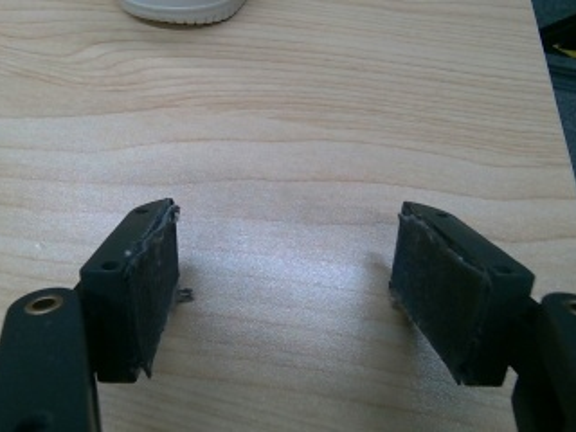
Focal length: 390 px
What's the z-distance of point x=63, y=233 from the camera? (Unit: centimetres) Roughly is fine. Return JSON.

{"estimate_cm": 11}

Please tell me the depth of point x=180, y=283 as seen from the camera. (Unit: centimetres) Roughly is fine. Return JSON.

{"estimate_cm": 10}

How far does the camera sit from point x=477, y=80? (Unit: centimetres) Roughly is fine. Return JSON.

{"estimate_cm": 15}

camera to point x=326, y=42 distance pls
(Unit: centimetres) Roughly is fine. Return JSON.

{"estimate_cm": 16}

Report the depth value at point x=420, y=137. (Unit: centimetres) Roughly is fine. Return JSON.

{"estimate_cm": 14}

Let me know the depth of point x=130, y=405. (Unit: centimetres) Roughly is fine. Return JSON.

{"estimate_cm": 9}

How far would I have to move to get from point x=477, y=80 to point x=326, y=42 in a straight line? (Unit: centimetres) Roughly is fine. Return JSON.

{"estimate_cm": 6}

